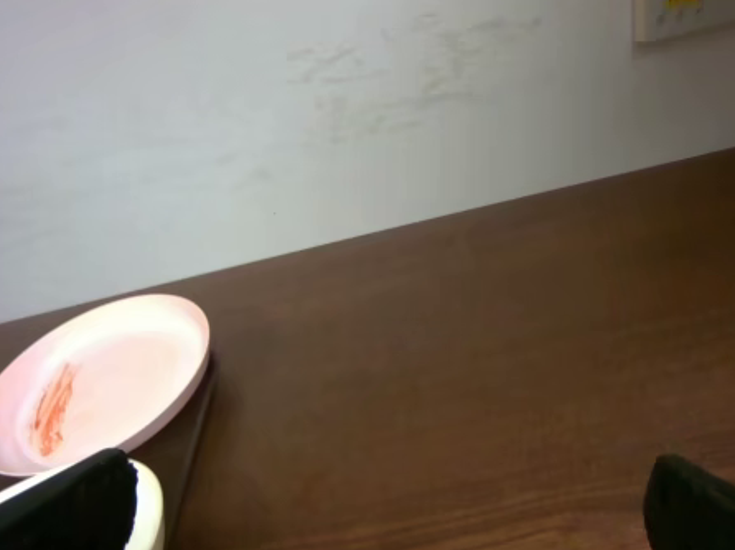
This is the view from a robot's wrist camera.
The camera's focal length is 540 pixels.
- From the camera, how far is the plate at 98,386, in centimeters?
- around 43.9 centimetres
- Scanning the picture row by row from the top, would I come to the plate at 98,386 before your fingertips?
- yes
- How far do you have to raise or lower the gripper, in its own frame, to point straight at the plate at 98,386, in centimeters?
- down: 18.9 centimetres
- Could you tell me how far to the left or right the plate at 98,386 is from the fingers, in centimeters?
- left: 24.1 centimetres
